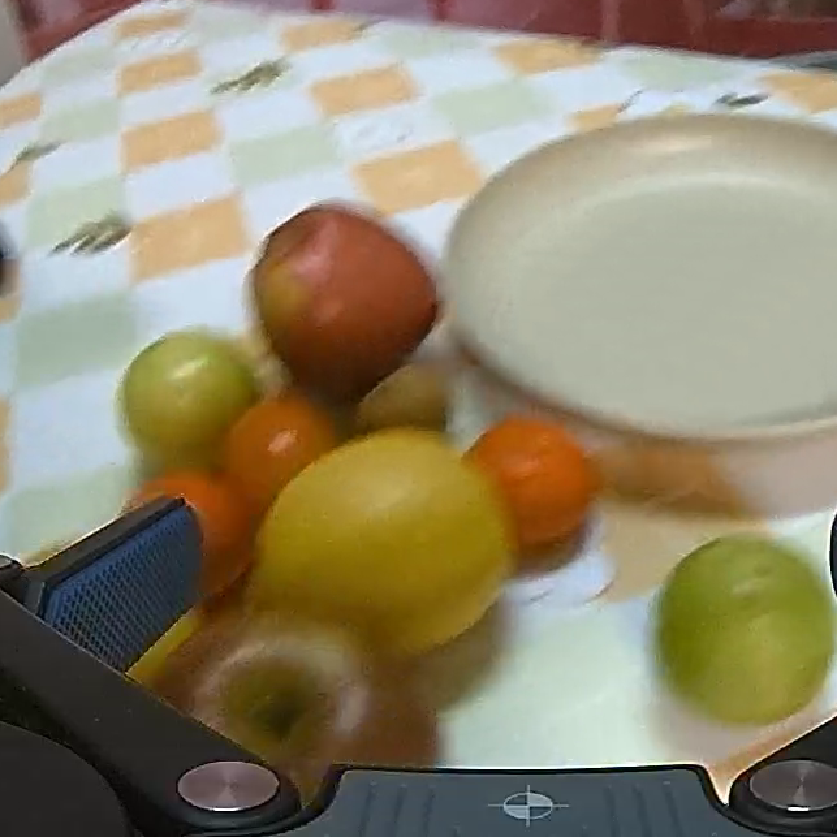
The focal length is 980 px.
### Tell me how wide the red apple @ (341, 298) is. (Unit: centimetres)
~5.6 centimetres

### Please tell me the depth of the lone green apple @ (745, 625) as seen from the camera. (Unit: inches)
~7.8 inches

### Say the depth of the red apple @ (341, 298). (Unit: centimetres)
~29.3 centimetres

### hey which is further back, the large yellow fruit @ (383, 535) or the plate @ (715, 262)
the plate

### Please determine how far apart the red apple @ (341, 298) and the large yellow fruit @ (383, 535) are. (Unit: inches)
~3.7 inches

